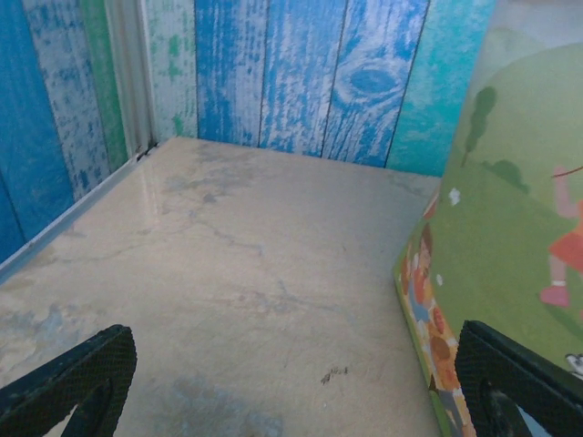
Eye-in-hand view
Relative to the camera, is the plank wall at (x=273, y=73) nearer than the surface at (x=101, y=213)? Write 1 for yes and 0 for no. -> 0
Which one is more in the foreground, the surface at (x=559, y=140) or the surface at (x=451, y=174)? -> the surface at (x=559, y=140)
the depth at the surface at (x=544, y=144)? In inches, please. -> about 4.8 inches
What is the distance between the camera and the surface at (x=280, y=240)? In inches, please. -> about 13.8 inches
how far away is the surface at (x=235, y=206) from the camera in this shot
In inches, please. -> about 15.3 inches
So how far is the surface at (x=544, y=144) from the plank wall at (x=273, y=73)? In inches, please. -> about 16.3 inches
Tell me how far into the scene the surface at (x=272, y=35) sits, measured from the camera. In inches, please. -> about 18.0 inches
